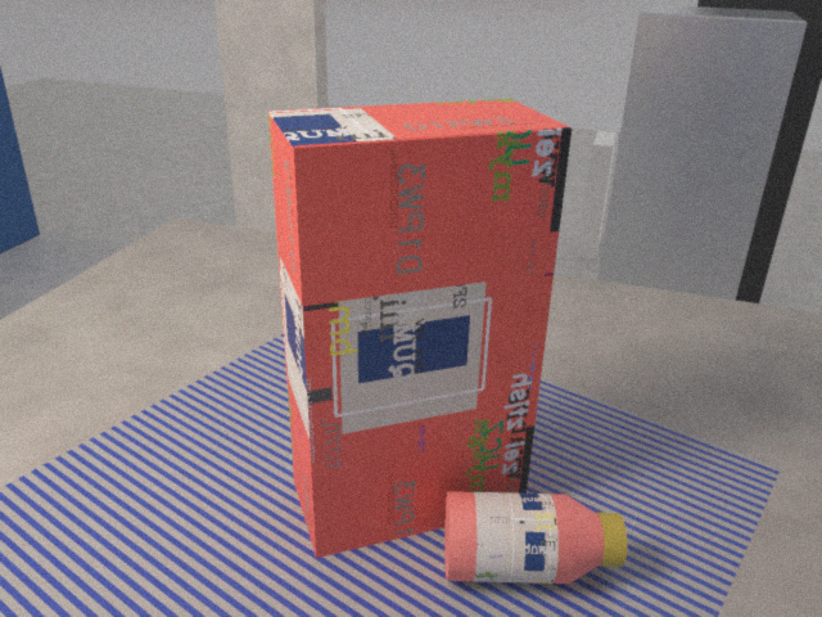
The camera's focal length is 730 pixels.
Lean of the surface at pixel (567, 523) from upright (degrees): 64
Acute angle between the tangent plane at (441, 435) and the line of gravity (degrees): 0
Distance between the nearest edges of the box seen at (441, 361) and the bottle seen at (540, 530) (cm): 0.5
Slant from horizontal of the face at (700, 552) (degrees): 0
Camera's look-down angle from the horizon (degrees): 28
